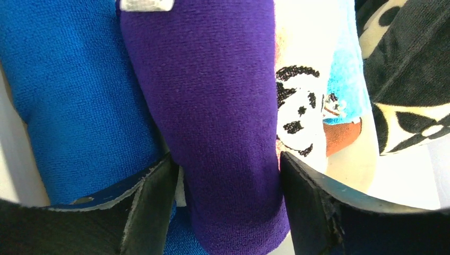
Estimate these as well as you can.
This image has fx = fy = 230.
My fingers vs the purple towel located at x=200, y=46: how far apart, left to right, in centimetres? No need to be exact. 1 to the left
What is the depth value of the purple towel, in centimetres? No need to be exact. 9
